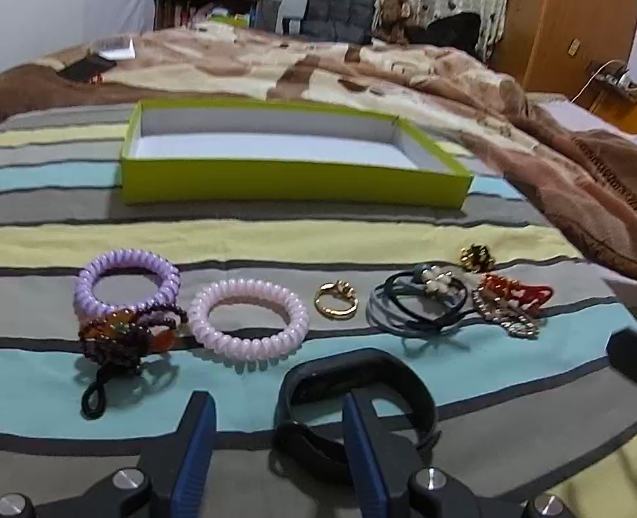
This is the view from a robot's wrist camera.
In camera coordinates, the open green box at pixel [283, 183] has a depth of 28 centimeters.
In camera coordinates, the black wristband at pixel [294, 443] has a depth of 13 centimeters.
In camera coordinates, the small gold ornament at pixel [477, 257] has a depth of 27 centimeters.
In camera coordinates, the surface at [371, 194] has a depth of 31 centimeters.
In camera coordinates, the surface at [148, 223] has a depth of 24 centimeters.
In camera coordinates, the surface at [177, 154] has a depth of 32 centimeters.
